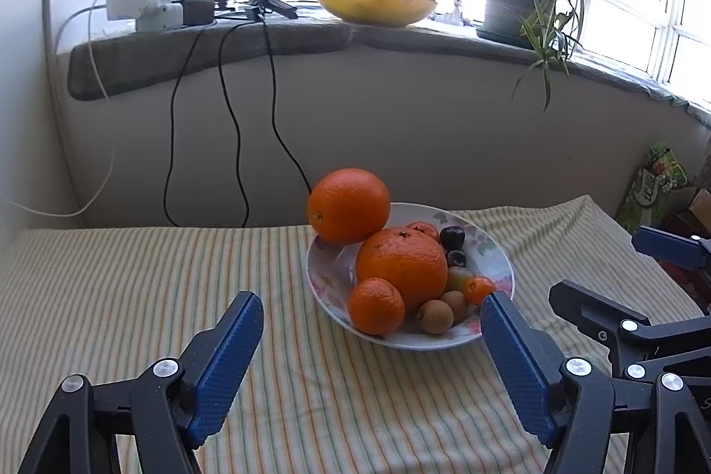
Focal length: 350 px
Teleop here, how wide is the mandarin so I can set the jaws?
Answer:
36 millimeters
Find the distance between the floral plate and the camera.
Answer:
303 millimeters
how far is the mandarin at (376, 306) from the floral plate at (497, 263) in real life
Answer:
141 millimeters
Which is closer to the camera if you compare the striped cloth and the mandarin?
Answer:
the mandarin
